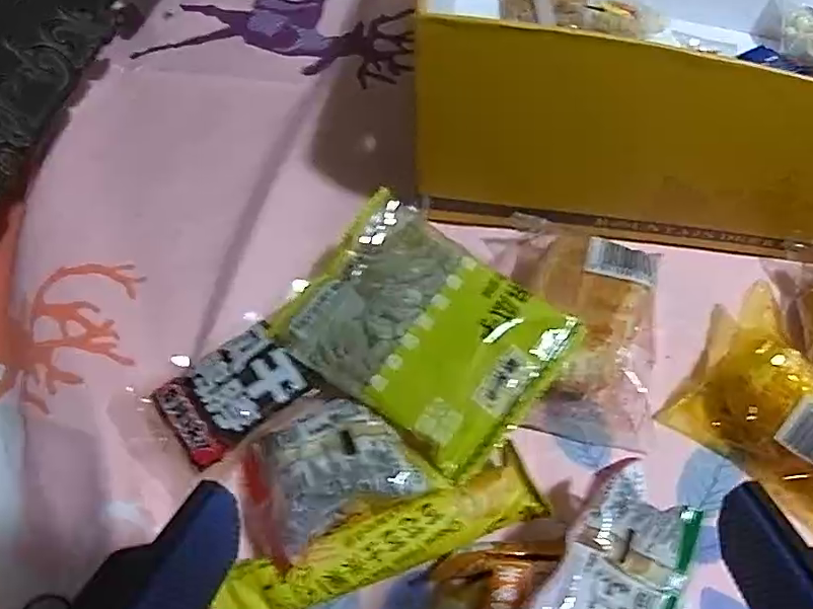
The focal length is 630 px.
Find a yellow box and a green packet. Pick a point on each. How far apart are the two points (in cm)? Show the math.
Yellow box: pixel (665, 144), depth ≈ 25.3 cm
Green packet: pixel (405, 322), depth ≈ 23.7 cm
Offset in the image plane ≈ 13.2 cm
Depth offset = 25.3 − 23.7 = 1.6 cm
Total distance = √(offset in the image plane² + depth offset²) = √(13.2² + 1.6²) = 13.3 cm
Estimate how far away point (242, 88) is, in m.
0.361
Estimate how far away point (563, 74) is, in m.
0.227
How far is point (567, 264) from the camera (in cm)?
26.4
